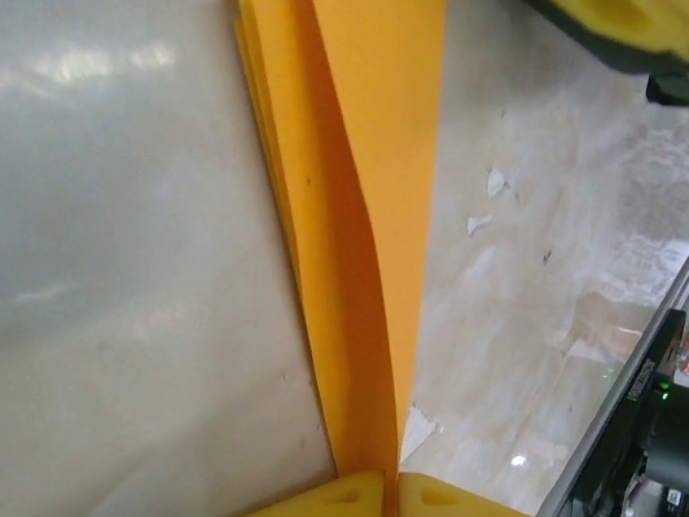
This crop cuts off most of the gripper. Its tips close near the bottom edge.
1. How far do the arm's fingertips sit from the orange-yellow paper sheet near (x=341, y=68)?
7.2 cm
